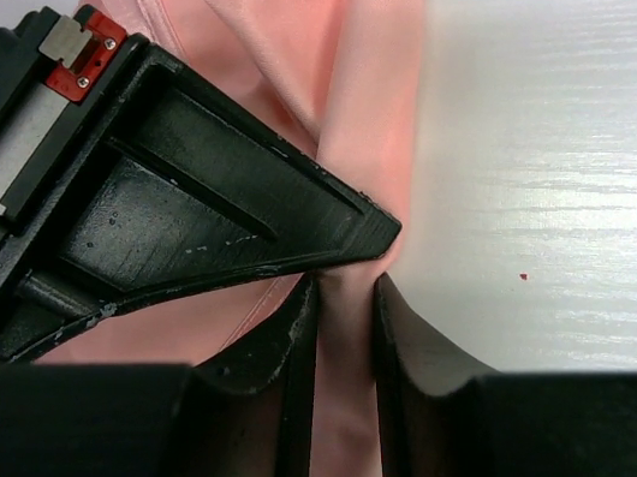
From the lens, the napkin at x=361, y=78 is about 142 mm away.
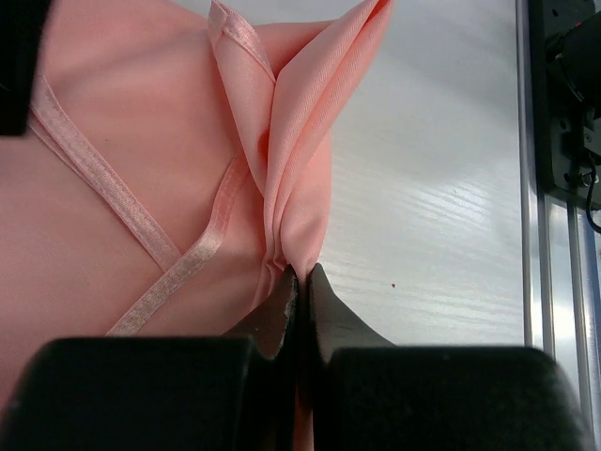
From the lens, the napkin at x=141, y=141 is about 143 mm away.
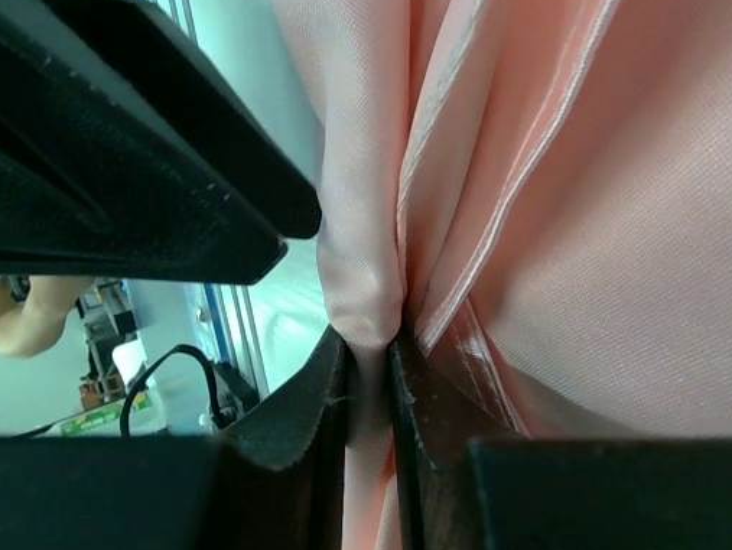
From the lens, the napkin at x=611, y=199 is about 92 mm away.
